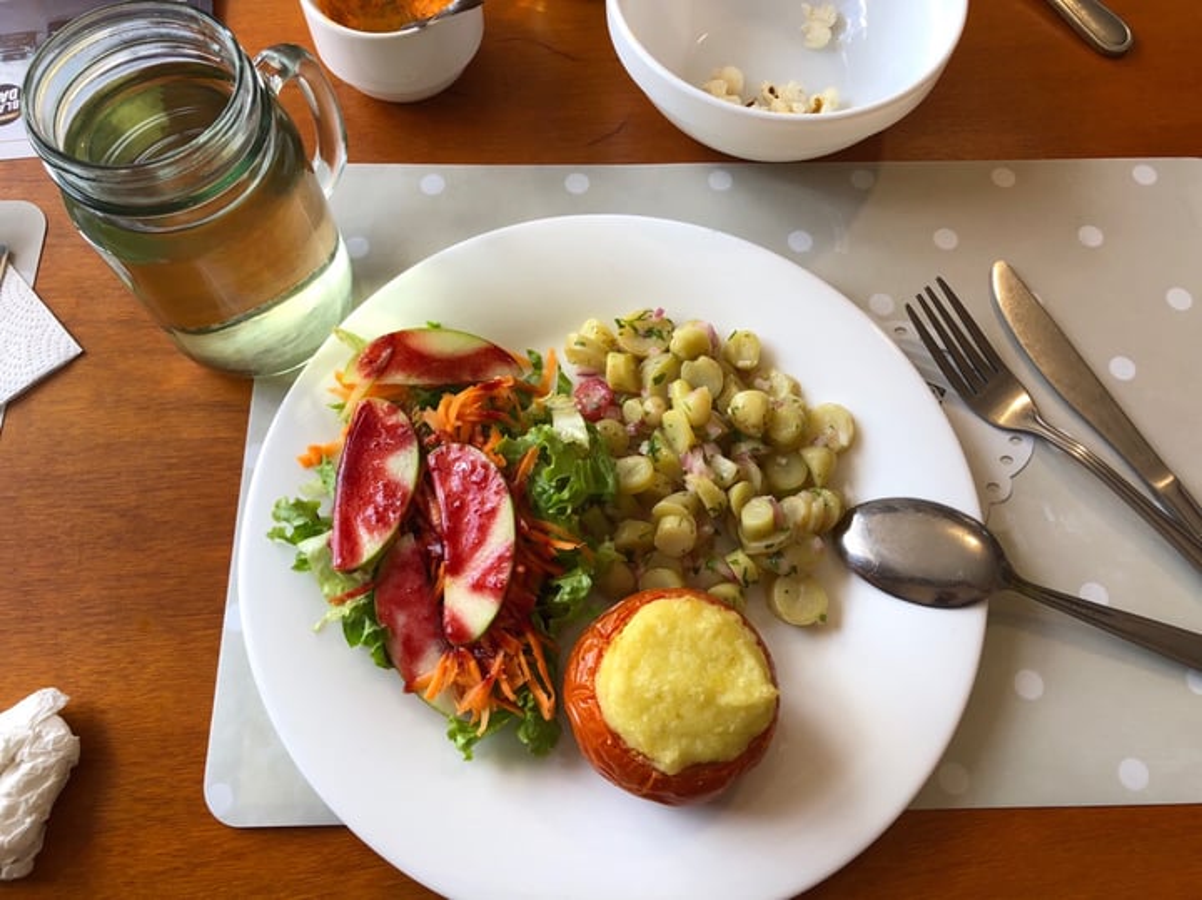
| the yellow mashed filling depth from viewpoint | 46.5 centimetres |
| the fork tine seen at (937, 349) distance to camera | 58.2 centimetres |
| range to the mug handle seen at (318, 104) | 54.2 centimetres |
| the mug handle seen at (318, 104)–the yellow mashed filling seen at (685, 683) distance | 24.9 centimetres |
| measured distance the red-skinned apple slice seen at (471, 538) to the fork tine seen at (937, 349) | 20.6 centimetres |
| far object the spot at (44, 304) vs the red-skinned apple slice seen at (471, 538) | the spot at (44, 304) |
